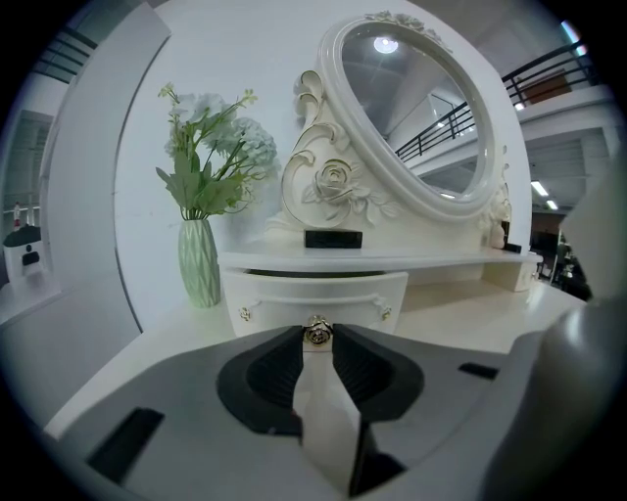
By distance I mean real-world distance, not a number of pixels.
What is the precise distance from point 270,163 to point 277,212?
9.6cm

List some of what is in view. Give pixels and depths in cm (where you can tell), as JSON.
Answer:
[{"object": "black box", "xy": [334, 238], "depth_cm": 15.2}, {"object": "white dressing table drawer", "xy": [284, 294], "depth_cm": 11.1}, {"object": "oval mirror", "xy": [410, 107]}]

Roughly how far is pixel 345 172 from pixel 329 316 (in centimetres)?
20.4

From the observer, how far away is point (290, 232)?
24.1cm

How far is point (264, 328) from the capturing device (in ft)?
0.385

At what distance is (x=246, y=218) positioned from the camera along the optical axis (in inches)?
10.00

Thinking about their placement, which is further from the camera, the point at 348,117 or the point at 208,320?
the point at 348,117

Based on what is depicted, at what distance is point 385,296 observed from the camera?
11.8 cm

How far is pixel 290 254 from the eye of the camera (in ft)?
0.408

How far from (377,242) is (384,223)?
3.6cm

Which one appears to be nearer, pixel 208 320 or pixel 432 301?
pixel 208 320

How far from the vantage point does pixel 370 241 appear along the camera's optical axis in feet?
0.829

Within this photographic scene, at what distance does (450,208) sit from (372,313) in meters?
0.291

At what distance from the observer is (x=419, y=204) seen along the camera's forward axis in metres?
0.235

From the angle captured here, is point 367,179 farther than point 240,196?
Yes

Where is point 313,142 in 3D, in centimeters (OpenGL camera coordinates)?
(-0.3, 18.4, -21.3)

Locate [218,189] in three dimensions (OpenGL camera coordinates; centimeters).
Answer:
(-11.7, 7.7, -15.3)

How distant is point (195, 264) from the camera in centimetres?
15.7
